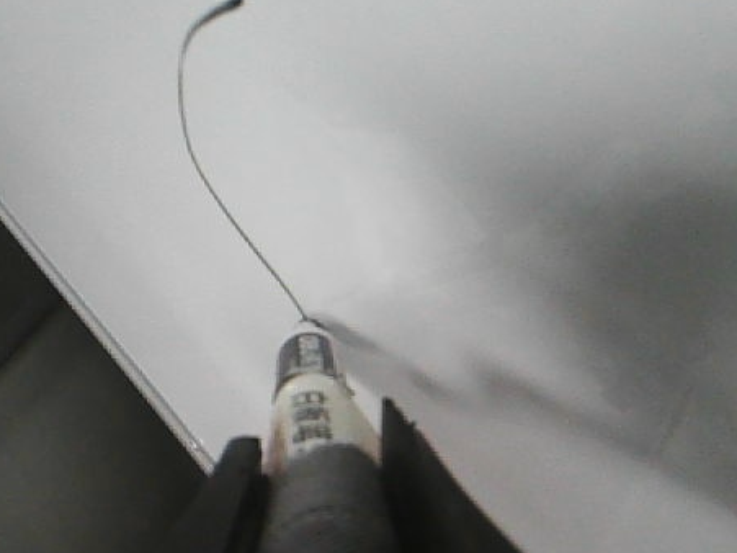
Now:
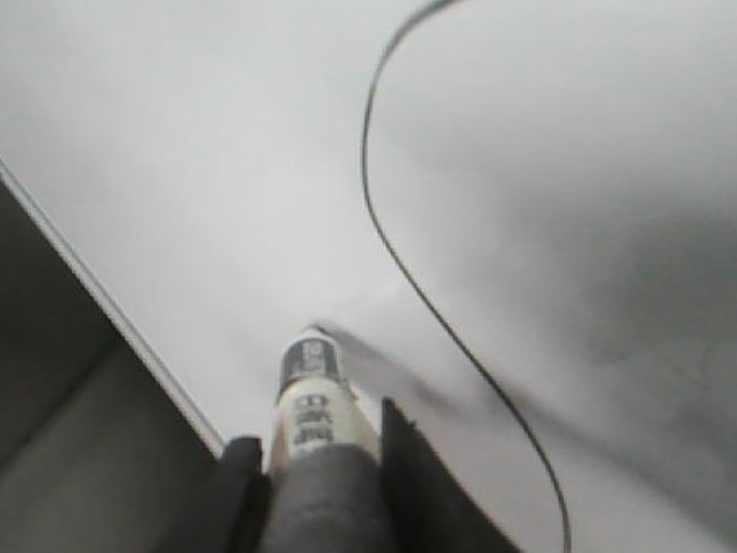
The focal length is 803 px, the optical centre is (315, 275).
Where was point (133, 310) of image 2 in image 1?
[55, 257]
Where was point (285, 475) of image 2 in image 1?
on the gripper
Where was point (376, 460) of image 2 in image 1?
on the gripper
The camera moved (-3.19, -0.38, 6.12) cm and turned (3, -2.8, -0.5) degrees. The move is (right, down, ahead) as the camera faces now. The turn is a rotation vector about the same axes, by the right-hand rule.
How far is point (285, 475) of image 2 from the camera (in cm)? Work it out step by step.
Same point in image 1: it moves with the camera, so can't triangulate
Estimated depth ≈ 9.8 cm
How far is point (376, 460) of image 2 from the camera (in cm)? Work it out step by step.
Same point in image 1: it moves with the camera, so can't triangulate
Estimated depth ≈ 10.3 cm
